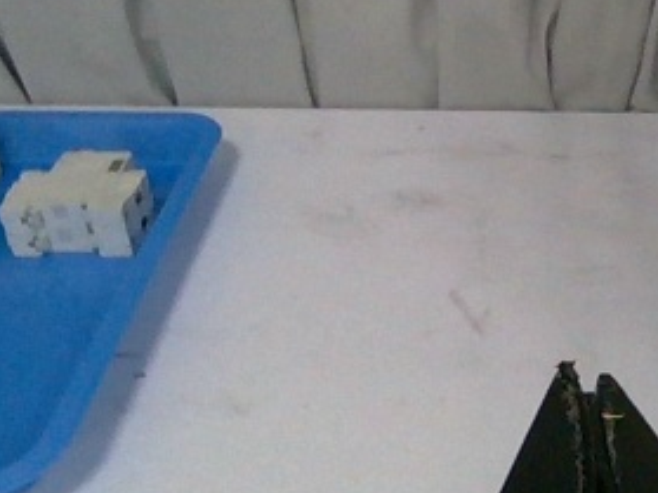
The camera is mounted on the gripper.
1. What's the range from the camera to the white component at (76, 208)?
Approximately 56.6 centimeters.
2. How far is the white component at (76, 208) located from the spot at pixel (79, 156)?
Approximately 5.6 centimeters.
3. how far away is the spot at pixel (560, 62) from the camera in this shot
Approximately 65.6 centimeters.
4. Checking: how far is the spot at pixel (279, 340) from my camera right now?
Approximately 52.0 centimeters.
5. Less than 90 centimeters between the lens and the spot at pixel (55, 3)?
Yes.
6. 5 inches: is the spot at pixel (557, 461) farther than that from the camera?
No.
